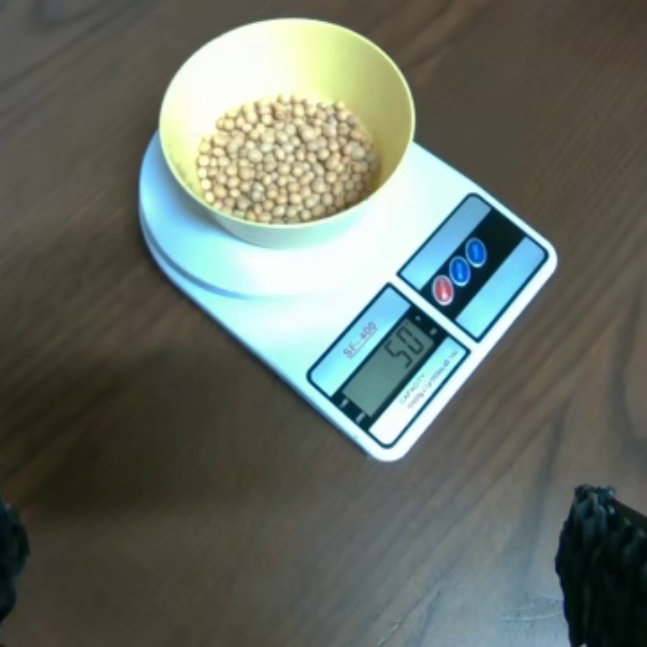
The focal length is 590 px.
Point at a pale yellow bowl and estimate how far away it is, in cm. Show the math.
Pixel: (277, 56)
Edges: (184, 67), (383, 186)
Size in the image = √((383 - 184)² + (186 - 67)²) = 232 px
Physical size ≈ 11.4 cm
Distance = focal length · physical size / size in the image = 590 · 11.4 / 232 = 29.0 cm
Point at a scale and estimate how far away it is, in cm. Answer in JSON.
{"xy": [372, 313], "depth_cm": 30.0}
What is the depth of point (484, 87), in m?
0.374
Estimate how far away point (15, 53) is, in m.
0.404
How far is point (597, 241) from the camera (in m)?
0.332
